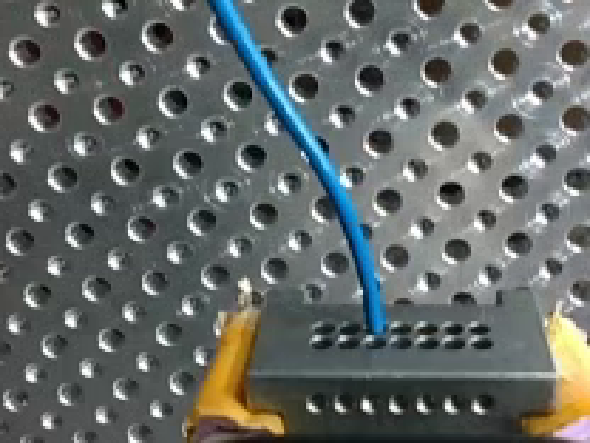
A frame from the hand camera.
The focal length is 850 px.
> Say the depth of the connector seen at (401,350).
I'd estimate 0.117 metres.
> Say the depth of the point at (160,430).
I'd estimate 0.315 metres.
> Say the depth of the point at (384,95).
I'd estimate 0.255 metres.
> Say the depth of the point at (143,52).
I'd estimate 0.259 metres.
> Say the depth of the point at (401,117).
I'd estimate 0.258 metres.
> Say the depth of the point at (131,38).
I'd estimate 0.258 metres.
